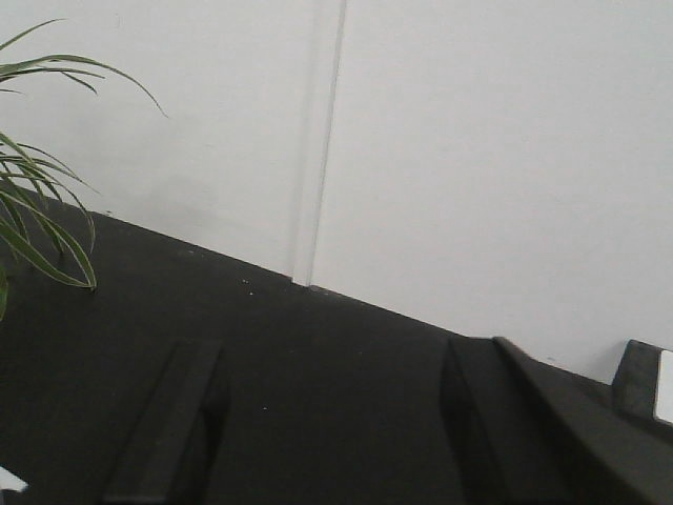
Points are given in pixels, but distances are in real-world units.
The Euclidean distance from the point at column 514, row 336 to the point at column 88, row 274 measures 56.6cm.
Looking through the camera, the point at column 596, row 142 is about 58.2cm away.
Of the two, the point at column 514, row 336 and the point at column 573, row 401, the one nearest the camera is the point at column 573, row 401.
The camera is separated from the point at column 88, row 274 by 69.3cm.
